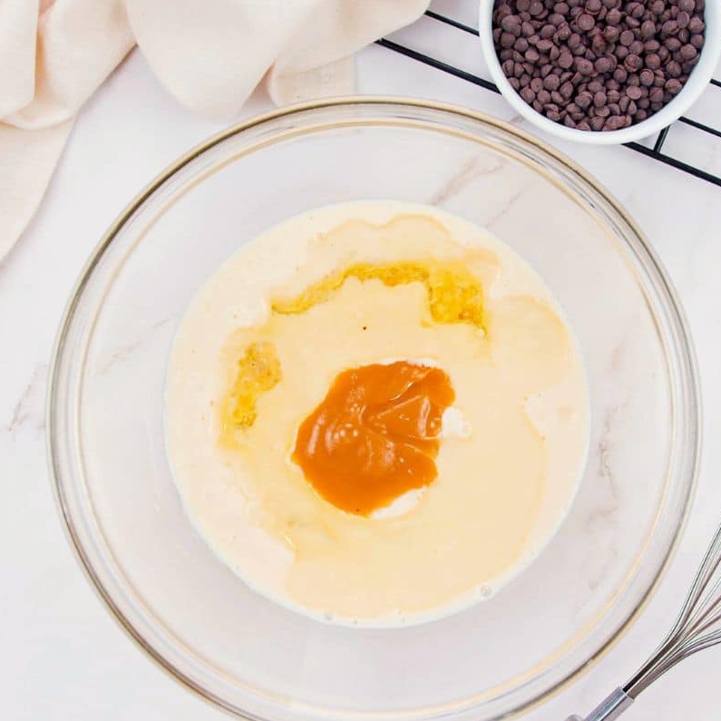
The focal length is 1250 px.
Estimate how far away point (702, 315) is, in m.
0.49
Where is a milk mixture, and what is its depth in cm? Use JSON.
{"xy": [375, 414], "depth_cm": 47.5}
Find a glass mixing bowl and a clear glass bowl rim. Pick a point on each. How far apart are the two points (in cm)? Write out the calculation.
Glass mixing bowl: at (292, 642), depth ≈ 49.6 cm
Clear glass bowl rim: at (677, 384), depth ≈ 48.5 cm
Difference across the image ≈ 18.2 cm
Depth difference = 49.6 - 48.5 = 1.1 cm
Distance = √(difference across the image² + depth difference²) = √(18.2² + 1.1²) = 18.2 cm
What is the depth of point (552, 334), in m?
0.49
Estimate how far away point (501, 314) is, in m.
0.49
